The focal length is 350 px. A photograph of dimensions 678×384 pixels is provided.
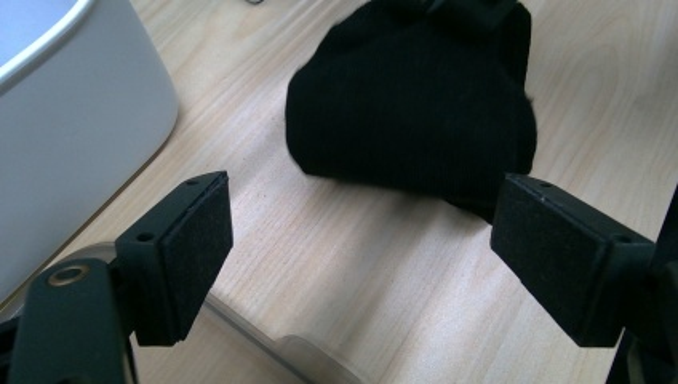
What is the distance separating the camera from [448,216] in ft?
0.55

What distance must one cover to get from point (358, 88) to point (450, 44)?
0.129 ft

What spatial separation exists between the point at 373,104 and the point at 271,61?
9.4 cm

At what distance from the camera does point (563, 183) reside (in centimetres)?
17.7

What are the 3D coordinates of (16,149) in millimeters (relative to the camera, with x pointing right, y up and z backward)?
(-97, 13, -104)

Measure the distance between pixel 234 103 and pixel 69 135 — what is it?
8.1 centimetres

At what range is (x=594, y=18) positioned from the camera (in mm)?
219

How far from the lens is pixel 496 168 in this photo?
121 millimetres

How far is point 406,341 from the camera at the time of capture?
0.15 meters

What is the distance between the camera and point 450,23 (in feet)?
0.42

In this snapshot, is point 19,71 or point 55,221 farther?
point 55,221

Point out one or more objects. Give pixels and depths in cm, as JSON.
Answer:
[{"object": "sock", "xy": [414, 103], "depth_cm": 12.5}]

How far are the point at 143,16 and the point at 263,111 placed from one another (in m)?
0.10

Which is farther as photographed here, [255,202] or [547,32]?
[547,32]

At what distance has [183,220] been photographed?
0.07 m

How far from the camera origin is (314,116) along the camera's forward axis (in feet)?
0.43

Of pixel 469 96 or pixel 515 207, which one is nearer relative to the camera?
pixel 515 207

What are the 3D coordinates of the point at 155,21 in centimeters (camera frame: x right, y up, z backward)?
(-10.6, 9.9, -20.0)
